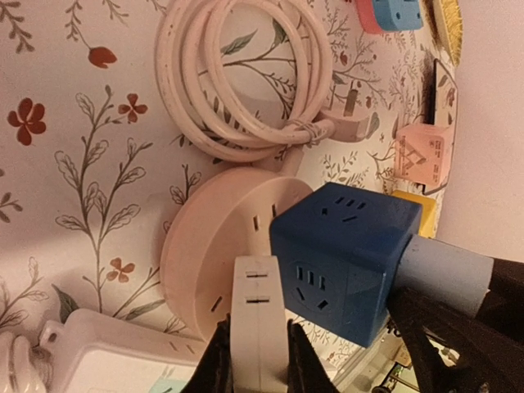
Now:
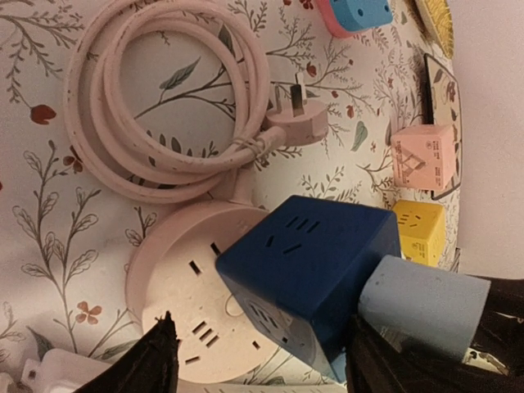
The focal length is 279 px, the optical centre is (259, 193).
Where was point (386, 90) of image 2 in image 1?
[399, 87]
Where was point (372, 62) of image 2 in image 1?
[391, 60]
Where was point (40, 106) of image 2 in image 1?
[100, 48]
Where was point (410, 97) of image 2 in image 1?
[416, 97]
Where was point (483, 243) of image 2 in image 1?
[459, 243]
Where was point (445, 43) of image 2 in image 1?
[454, 52]
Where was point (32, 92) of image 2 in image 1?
[93, 32]
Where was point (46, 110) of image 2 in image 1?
[106, 53]
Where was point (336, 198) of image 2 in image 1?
[348, 180]
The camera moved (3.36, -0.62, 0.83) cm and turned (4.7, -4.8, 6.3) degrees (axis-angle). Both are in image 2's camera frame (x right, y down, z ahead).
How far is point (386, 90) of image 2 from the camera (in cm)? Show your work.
Same point in image 1: (399, 87)
Lens distortion: too large to triangulate
Estimated depth ≈ 26.5 cm
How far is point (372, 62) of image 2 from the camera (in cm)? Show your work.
Same point in image 1: (391, 60)
Lens distortion: too large to triangulate
Estimated depth ≈ 24.6 cm
